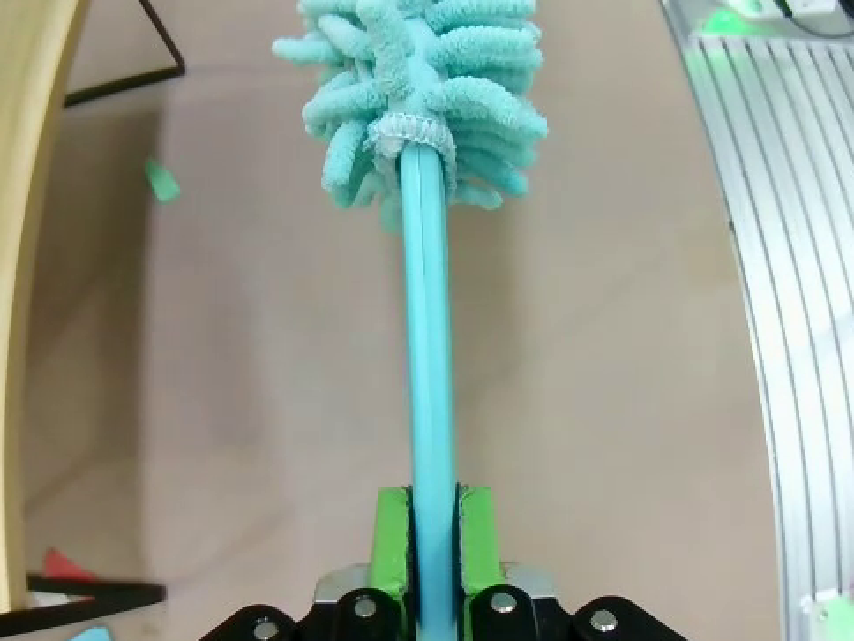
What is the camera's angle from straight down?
17 degrees
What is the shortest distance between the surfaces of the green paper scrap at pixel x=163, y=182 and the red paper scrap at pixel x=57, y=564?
10.4 in
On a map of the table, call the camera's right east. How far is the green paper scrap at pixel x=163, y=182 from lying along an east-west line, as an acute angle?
56 degrees
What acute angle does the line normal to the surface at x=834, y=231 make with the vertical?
0 degrees
